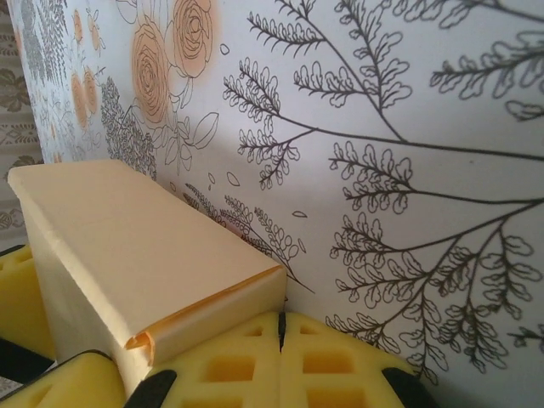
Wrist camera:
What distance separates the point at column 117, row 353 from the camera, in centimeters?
8 centimeters
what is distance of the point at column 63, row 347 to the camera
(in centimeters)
14 centimeters
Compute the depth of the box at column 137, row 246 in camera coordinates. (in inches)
3 inches
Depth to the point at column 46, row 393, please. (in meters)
0.08 meters
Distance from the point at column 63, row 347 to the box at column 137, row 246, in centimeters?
9 centimeters
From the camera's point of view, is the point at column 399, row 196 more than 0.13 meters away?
no
